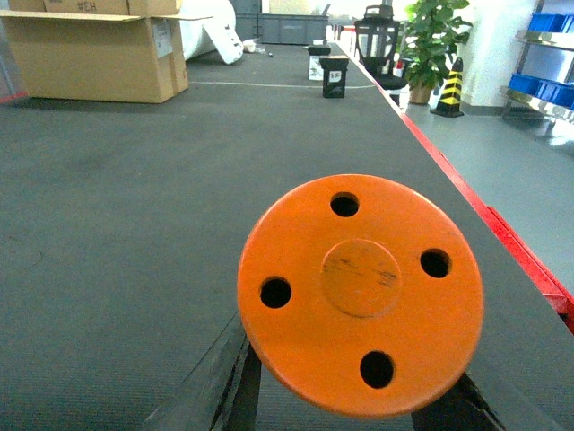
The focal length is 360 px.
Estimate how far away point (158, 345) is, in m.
0.359
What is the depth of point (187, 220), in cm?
55.9
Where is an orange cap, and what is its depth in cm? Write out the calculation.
Position in the image: (359, 292)
Opposite edges: (248, 239), (473, 351)
Span in the image = √((473 - 248)² + (351 - 239)²) = 251 px
Physical span ≈ 4.6 cm
Distance from the camera = focal length · physical span / span in the image = 360 · 4.6 / 251 = 6.6 cm
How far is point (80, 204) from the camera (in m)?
0.596
